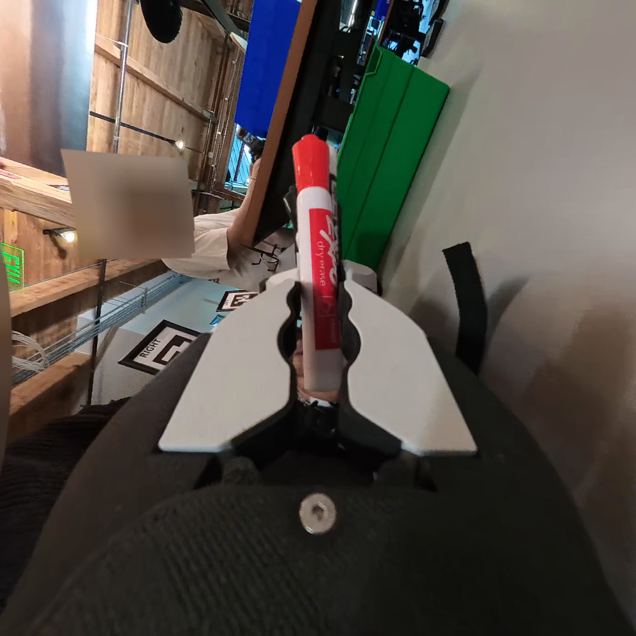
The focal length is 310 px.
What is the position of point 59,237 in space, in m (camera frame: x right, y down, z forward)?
(-2.876, -0.918, 3.389)

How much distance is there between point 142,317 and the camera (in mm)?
4587

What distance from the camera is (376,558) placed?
0.157 feet

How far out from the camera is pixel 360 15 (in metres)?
0.751

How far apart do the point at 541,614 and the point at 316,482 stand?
11.62 inches

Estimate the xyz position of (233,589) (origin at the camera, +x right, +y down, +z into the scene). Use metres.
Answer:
(-0.012, 0.037, 0.045)

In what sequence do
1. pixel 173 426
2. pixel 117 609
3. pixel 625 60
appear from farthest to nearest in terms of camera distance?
pixel 625 60 → pixel 173 426 → pixel 117 609

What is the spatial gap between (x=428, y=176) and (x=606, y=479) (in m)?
0.325

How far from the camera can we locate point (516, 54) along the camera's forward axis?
221 millimetres

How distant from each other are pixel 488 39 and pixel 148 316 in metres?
5.132

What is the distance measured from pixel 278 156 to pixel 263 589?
0.823 meters

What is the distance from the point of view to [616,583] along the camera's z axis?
0.088 m

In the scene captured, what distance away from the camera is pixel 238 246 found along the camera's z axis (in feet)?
3.322

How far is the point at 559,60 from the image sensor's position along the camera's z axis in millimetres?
170

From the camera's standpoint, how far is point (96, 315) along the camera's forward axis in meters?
3.750

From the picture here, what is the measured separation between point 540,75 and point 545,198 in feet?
0.333

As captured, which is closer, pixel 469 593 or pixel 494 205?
pixel 469 593

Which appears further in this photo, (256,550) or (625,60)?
(625,60)

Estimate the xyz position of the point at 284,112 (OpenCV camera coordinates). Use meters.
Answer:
(-0.077, -0.471, 0.670)

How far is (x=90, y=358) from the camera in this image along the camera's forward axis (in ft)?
13.369

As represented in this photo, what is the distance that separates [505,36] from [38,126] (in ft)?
9.275

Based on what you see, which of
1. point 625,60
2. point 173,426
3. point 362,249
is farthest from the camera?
point 362,249

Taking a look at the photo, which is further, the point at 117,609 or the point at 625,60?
the point at 625,60
